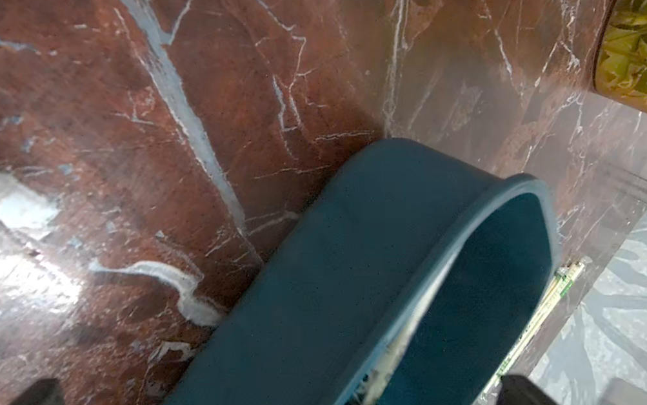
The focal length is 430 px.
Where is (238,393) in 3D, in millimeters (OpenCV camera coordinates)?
(-32, 64, 164)

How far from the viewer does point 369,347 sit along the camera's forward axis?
147 millimetres

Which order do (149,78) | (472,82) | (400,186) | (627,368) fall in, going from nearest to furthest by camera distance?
(149,78) → (400,186) → (472,82) → (627,368)

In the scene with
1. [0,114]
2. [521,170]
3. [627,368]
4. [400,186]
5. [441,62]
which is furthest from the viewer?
[627,368]

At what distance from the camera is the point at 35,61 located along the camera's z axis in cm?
9.6

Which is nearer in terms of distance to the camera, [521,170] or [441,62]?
[441,62]

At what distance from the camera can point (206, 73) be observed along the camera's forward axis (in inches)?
5.07

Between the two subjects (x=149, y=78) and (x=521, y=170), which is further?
(x=521, y=170)

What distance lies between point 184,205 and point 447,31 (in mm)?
141

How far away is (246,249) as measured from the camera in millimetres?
180

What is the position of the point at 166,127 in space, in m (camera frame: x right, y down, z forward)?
(-0.049, -0.022, 0.128)

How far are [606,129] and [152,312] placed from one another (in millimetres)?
454

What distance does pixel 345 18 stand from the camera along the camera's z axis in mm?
156

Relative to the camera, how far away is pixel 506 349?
27.9 centimetres

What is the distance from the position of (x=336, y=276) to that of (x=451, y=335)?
0.16 metres

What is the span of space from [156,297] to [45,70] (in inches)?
3.46

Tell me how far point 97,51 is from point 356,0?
0.306 feet

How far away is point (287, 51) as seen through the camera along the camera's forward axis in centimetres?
14.6

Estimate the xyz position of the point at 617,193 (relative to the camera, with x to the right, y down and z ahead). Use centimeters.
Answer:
(37.9, -1.5, 61.3)

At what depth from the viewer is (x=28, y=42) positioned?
9.3 cm

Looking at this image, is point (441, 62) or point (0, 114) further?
point (441, 62)

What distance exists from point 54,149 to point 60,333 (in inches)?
2.47

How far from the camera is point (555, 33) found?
0.28 metres
